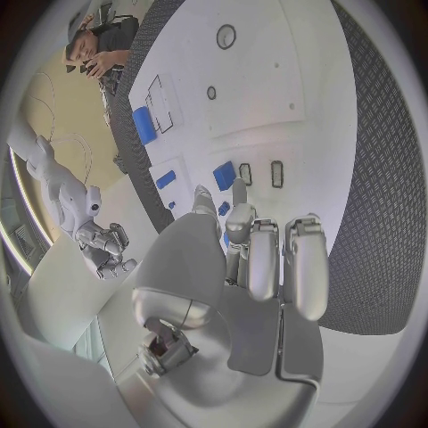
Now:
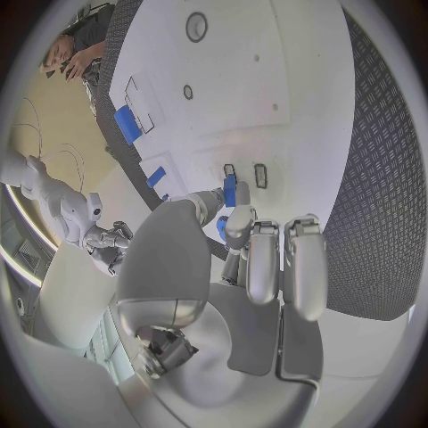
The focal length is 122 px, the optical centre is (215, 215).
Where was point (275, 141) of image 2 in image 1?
[290, 138]
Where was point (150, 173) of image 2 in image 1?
[159, 177]
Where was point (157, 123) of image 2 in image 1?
[176, 123]
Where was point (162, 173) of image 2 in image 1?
[172, 177]
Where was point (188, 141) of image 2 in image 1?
[205, 142]
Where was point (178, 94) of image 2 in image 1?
[202, 94]
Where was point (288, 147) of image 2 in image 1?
[302, 144]
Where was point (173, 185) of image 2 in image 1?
[181, 189]
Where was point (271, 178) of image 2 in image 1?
[287, 177]
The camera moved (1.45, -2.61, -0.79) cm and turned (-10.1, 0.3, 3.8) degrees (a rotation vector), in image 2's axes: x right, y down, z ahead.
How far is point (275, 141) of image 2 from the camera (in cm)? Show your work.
In image 1: (290, 138)
Lens distortion: too large to triangulate
Depth by eye ≈ 8.6 cm
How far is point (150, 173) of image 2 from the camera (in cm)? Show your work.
In image 1: (159, 177)
Lens distortion: too large to triangulate
Depth by eye ≈ 26.1 cm
